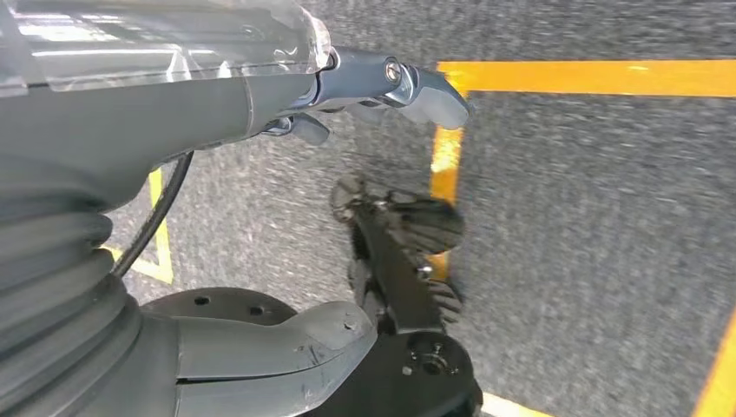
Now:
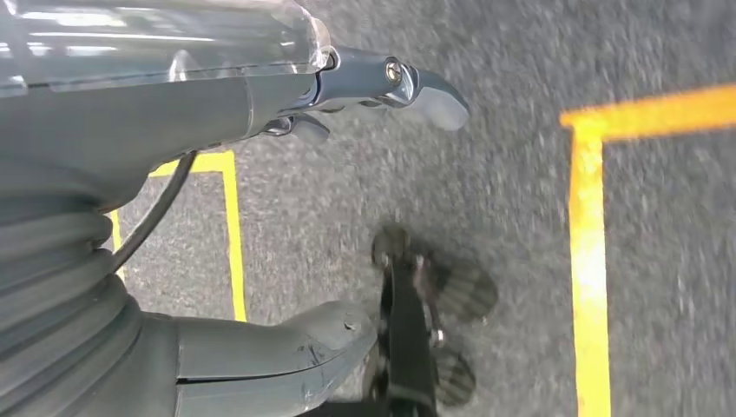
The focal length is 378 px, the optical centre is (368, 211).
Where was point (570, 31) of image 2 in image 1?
out of view
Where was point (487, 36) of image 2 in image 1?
out of view
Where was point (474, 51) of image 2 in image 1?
out of view
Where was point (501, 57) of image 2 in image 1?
out of view
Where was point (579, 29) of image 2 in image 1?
out of view
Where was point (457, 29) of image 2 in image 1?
out of view
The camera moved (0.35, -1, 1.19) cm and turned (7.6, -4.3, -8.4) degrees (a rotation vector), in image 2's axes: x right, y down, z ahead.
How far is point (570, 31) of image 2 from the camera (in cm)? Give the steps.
Same point in image 1: out of view, so can't triangulate
Depth ≈ 30.0 cm
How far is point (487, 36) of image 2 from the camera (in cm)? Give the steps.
Same point in image 1: out of view, so can't triangulate
Depth ≈ 33.0 cm
